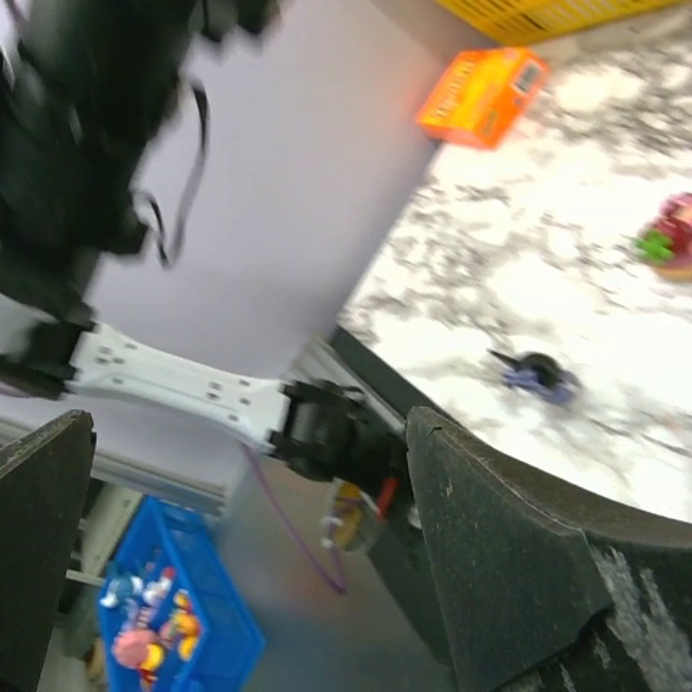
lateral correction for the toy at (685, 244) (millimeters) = 293 right
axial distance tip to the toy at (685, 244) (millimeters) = 220
